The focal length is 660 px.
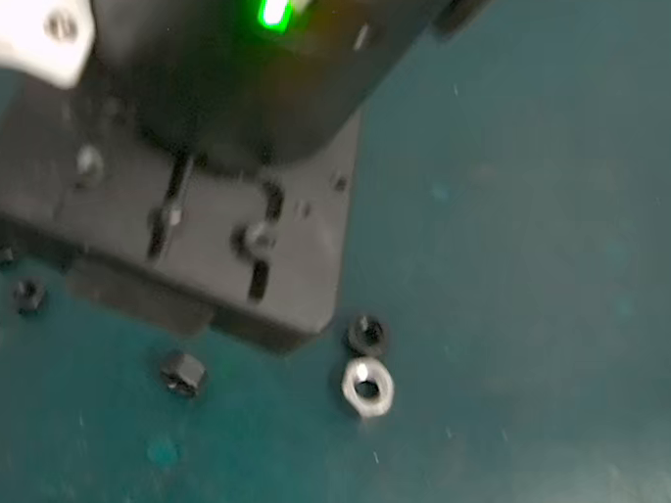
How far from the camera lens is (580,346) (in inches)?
14.46

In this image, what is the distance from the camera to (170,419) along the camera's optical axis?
1.054 ft

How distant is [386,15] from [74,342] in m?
0.287

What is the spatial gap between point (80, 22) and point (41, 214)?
1.32 inches

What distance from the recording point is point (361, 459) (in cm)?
32.7

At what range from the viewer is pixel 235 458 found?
0.318 m

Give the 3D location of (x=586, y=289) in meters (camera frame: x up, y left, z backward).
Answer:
(-0.017, -0.134, -0.383)

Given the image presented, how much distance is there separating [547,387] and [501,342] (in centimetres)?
2.9

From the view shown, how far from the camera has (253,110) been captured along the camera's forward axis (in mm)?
104

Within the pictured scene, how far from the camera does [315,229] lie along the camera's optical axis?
119 mm

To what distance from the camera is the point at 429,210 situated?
0.392m

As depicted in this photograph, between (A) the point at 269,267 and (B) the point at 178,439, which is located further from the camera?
(B) the point at 178,439

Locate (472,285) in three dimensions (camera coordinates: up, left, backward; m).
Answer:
(-0.016, -0.072, -0.374)

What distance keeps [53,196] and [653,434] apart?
13.05 inches

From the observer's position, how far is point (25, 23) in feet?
0.346

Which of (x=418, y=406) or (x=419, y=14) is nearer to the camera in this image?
(x=419, y=14)

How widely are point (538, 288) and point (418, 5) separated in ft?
1.004

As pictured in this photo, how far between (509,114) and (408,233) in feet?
0.360

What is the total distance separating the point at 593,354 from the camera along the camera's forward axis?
1.204ft

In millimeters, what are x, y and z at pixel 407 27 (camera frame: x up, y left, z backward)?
(31, -10, -98)

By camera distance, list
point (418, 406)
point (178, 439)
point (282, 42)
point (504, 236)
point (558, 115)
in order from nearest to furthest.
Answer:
1. point (282, 42)
2. point (178, 439)
3. point (418, 406)
4. point (504, 236)
5. point (558, 115)

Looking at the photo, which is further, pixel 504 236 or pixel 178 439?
pixel 504 236

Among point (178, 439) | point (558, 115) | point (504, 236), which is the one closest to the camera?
point (178, 439)
